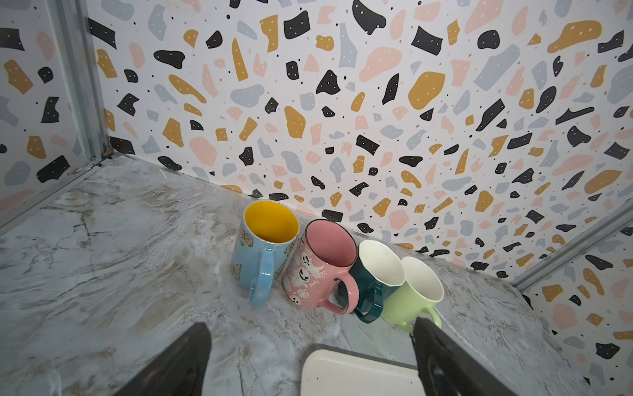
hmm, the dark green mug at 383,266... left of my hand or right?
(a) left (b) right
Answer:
(b) right
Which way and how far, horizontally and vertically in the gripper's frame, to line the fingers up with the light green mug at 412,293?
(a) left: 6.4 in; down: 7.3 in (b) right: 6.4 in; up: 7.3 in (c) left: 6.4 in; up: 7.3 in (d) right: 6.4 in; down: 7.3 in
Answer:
(d) right: 6.4 in; down: 7.3 in
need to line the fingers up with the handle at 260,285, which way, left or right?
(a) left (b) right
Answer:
(a) left
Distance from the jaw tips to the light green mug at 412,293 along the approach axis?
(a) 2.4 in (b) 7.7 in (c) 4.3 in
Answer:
(b) 7.7 in
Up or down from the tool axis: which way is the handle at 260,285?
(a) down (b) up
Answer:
(a) down
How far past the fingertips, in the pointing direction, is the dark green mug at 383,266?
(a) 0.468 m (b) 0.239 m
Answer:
(b) 0.239 m
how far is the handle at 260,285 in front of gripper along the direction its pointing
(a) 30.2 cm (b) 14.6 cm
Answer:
(b) 14.6 cm
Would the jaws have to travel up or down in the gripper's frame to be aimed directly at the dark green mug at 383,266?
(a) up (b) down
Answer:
(b) down
